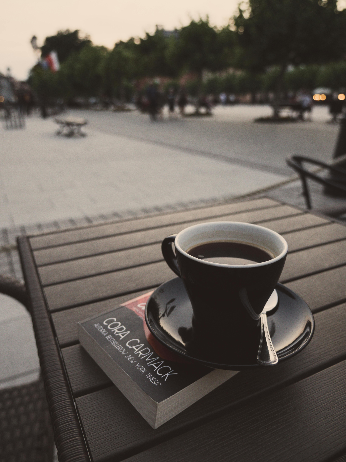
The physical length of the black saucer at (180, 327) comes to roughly 0.15 m.
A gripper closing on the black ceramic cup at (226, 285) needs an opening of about 0.08 m.
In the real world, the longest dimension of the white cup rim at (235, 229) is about 0.10 m.
